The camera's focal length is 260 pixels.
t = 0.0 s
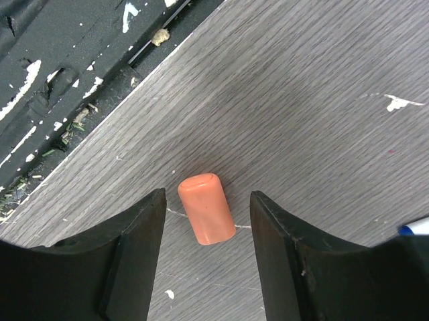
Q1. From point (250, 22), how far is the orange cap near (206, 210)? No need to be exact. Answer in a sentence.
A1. The distance of point (250, 22) from the orange cap near (206, 210) is about 10 cm.

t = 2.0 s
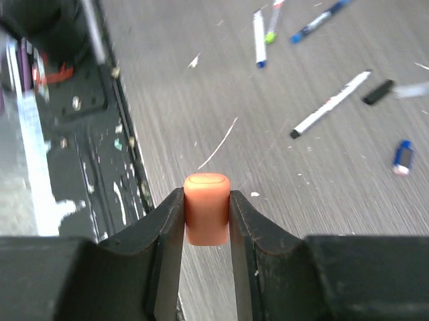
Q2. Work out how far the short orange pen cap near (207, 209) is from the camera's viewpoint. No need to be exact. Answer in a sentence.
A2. The photo places the short orange pen cap near (207, 209) at a depth of 13 cm.

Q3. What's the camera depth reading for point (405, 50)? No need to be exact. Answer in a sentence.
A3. The z-distance from the camera to point (405, 50) is 33 cm.

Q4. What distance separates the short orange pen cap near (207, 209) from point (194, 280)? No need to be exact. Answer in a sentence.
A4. Going straight from the short orange pen cap near (207, 209) to point (194, 280) covers 19 cm.

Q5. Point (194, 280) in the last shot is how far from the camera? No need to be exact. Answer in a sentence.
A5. Along the camera's viewing axis, point (194, 280) in the last shot is 29 cm out.

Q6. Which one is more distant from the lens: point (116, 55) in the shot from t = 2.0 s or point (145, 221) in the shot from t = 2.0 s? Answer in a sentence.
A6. Of the pair point (116, 55) in the shot from t = 2.0 s and point (145, 221) in the shot from t = 2.0 s, the one farther out is point (116, 55) in the shot from t = 2.0 s.

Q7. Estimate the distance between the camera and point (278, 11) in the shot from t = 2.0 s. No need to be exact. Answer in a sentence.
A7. From the lens, point (278, 11) in the shot from t = 2.0 s is about 35 cm away.

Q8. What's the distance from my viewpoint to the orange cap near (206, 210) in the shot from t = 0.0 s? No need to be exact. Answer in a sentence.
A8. As far as I can tell, the orange cap near (206, 210) in the shot from t = 0.0 s is 14 cm from the camera.

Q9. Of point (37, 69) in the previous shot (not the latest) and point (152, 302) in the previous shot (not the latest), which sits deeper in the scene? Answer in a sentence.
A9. Looking at point (37, 69) in the previous shot (not the latest) and point (152, 302) in the previous shot (not the latest), the one further back is point (152, 302) in the previous shot (not the latest).

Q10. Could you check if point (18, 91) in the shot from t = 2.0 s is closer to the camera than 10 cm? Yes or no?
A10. no

